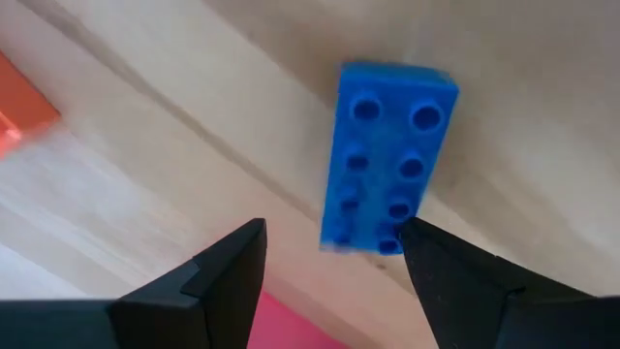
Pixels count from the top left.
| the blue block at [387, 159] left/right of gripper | right |
